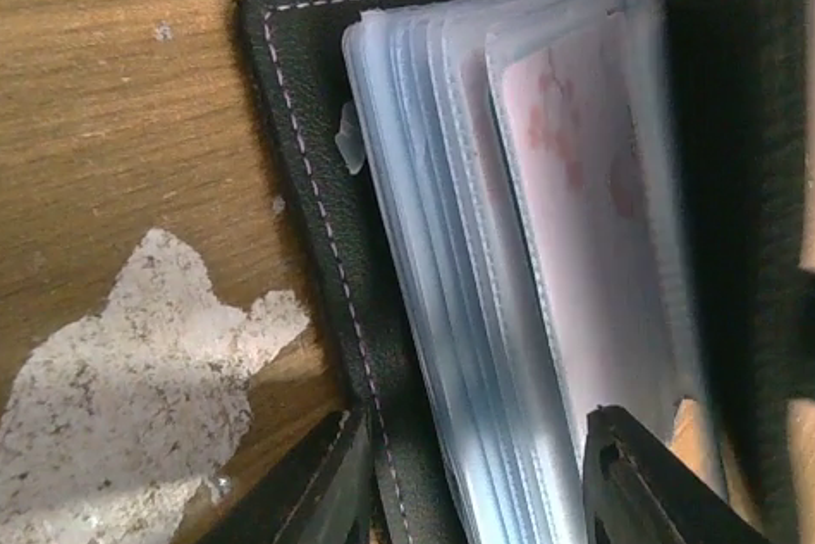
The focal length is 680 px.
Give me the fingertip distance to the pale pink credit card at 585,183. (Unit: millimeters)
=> ~41mm
